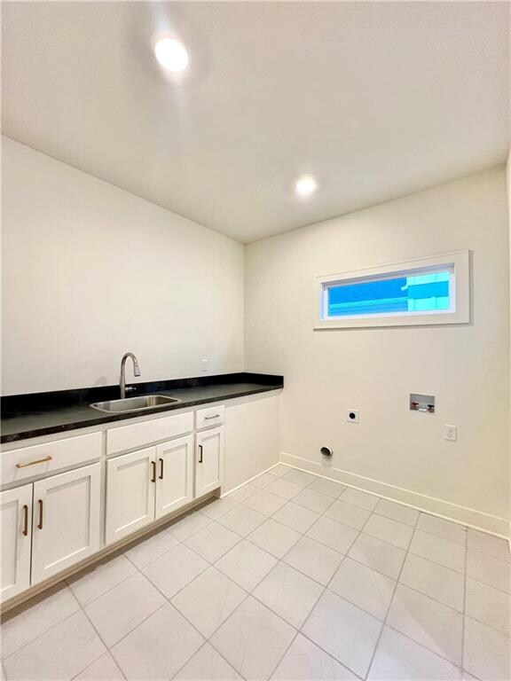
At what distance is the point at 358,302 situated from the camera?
2576mm

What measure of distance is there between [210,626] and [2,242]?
92.4 inches

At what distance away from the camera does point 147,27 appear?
109 centimetres

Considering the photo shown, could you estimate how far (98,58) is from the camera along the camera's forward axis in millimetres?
1218

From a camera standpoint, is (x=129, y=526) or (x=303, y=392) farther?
(x=303, y=392)

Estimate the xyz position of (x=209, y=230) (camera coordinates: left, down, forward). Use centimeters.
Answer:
(50, -119, 301)

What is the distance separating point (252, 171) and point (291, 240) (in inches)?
42.1

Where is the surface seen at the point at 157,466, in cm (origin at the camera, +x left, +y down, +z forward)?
(65, 84, 183)

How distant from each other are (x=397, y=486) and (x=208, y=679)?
1.84 m

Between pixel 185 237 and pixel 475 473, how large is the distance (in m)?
3.11

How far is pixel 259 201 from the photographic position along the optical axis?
2.43 m

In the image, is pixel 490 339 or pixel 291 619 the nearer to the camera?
pixel 291 619

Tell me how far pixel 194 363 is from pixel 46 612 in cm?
189

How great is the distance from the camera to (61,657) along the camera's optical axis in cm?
111

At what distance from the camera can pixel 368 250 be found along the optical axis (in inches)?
96.7

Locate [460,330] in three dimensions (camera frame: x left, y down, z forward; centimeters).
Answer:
(-149, -7, 201)

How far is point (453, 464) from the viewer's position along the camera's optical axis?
2.05 metres

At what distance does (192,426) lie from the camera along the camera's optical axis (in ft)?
6.78

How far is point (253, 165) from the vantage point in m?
1.94

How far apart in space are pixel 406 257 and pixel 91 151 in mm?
2416

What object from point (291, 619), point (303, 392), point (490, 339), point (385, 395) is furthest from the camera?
point (303, 392)

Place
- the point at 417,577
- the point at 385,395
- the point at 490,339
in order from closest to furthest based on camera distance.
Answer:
the point at 417,577, the point at 490,339, the point at 385,395

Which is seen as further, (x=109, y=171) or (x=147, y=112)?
(x=109, y=171)
